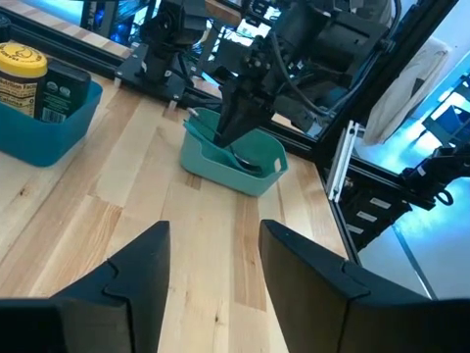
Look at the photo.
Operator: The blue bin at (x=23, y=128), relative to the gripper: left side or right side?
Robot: left
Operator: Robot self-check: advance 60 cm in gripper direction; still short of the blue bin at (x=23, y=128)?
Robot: no
